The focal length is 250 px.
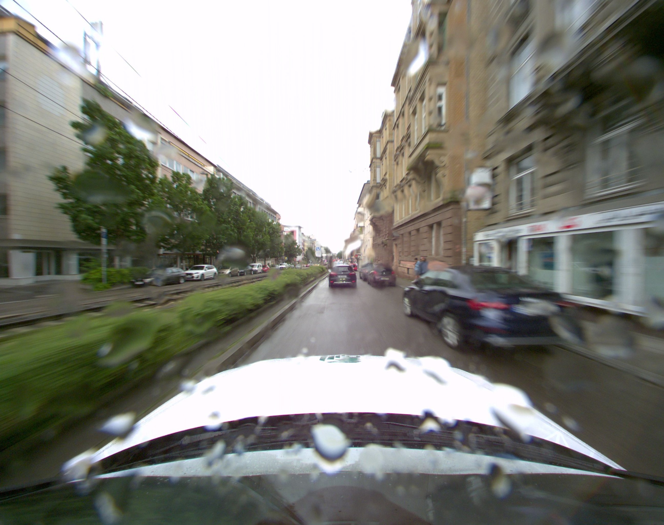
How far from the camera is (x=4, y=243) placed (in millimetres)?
16384

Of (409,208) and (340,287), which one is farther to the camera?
(409,208)

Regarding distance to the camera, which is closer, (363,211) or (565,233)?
(565,233)

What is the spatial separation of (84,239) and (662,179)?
26.9 metres

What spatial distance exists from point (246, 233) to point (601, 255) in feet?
130

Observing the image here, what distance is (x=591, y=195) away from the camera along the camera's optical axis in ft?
19.2

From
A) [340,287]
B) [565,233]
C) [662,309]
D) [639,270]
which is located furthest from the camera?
[340,287]

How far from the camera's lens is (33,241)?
1697 centimetres

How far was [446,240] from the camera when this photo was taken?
13218 millimetres

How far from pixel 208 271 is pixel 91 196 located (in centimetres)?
1134

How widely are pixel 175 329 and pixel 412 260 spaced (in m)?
18.0

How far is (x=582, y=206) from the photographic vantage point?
19.4 ft

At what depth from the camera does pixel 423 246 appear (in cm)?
1692

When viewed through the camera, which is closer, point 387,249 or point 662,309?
point 662,309

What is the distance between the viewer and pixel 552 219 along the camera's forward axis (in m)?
6.20

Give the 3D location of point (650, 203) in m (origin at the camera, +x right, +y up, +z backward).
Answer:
(5.40, 0.98, -4.27)

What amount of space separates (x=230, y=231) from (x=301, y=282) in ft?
81.0

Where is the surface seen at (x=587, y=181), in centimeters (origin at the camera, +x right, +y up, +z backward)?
(602, 190, -597)

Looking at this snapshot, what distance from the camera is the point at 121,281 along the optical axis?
18.2 m

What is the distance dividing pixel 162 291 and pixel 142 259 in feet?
62.4

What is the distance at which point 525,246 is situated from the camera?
7199mm

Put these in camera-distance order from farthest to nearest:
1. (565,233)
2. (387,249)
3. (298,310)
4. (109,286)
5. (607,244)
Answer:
(387,249) → (109,286) → (298,310) → (565,233) → (607,244)

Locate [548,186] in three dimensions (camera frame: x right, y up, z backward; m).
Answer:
(5.89, 2.05, -6.90)
